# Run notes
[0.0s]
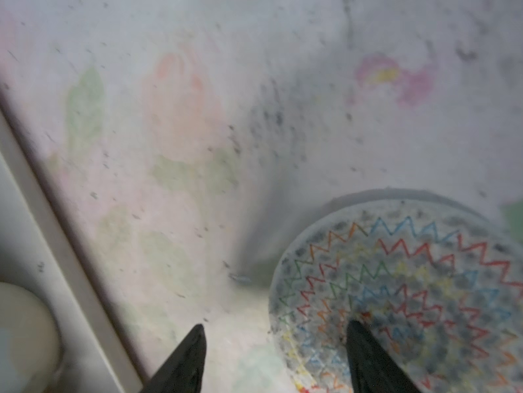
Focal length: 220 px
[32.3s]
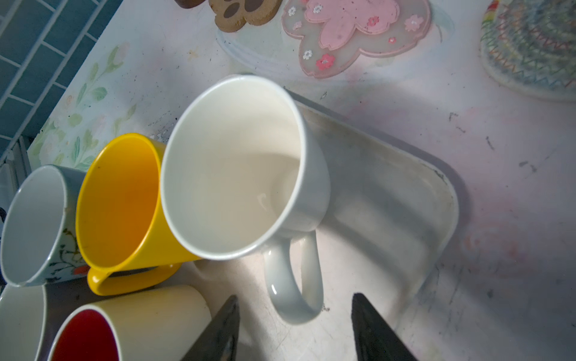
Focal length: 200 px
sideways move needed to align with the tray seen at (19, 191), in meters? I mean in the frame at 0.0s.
Left 0.152 m.

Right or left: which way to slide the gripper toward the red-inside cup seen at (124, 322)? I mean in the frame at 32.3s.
Left.

